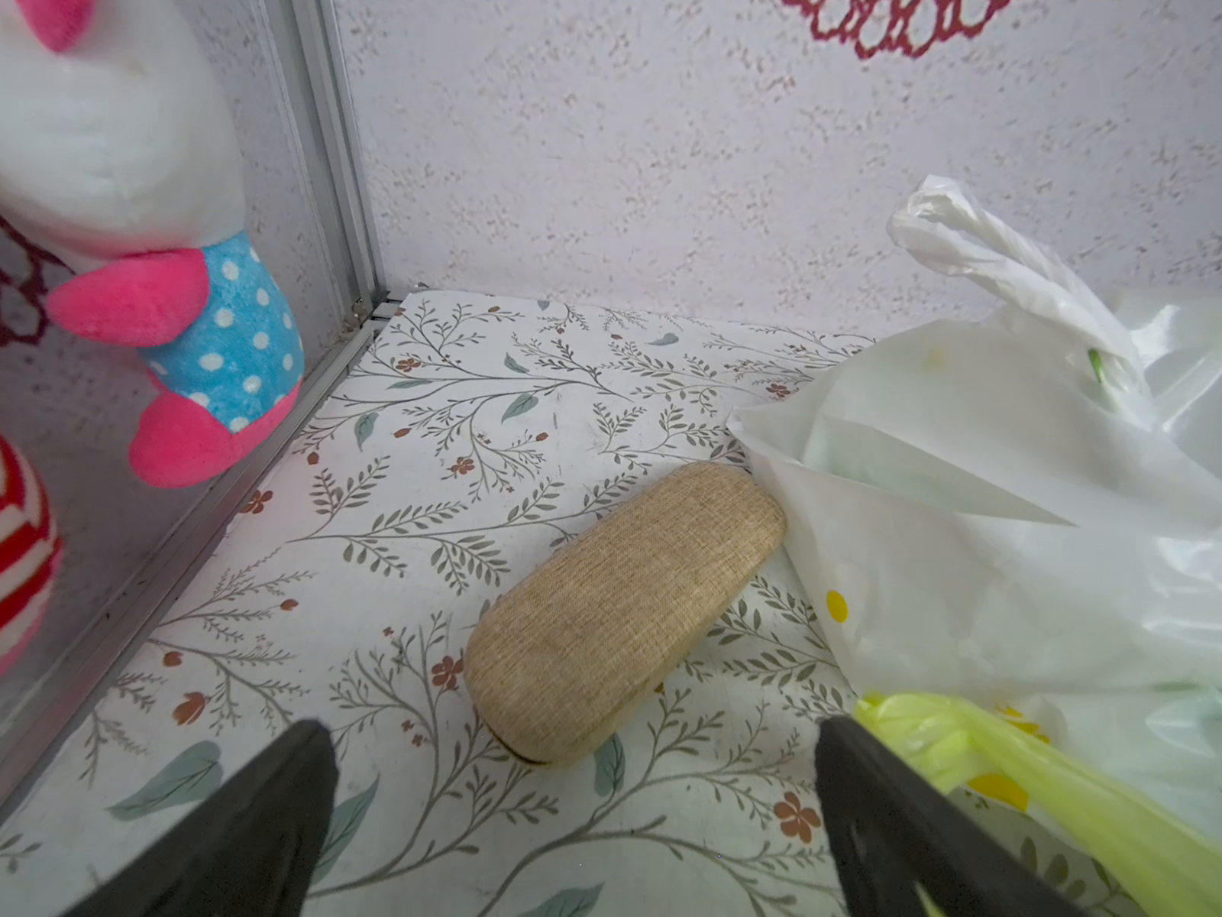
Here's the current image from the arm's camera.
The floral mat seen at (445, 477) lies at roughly 27.1cm from the camera.
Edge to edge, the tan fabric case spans 5.6cm.
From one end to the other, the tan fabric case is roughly 14.7cm.
